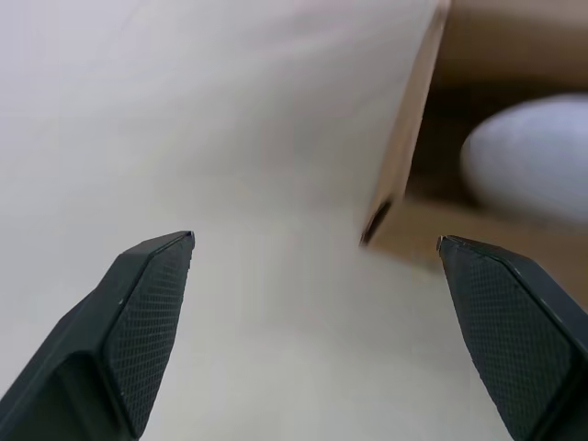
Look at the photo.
how far is the point at <577, 310> from the point at <104, 312> in real life
Report lengths in centimeters. A rough figure will do.
About 8 cm.
Relative to the camera, is the point at <485, 124> nearer than the point at <185, 253>? True or false?
false
Does the point at <577, 310> lie beyond 3 cm of the camera? True or false?
true
Given 10 cm, is the point at <560, 298> nearer the camera than that? True or false?
true
What distance separates the point at <114, 270> from the camera? Report lengths in centimeters. A rough figure will do.
Estimated at 7 cm.
Say the depth of the point at <514, 258>. Report lengths in centimeters. A rough figure will do.
7 cm.
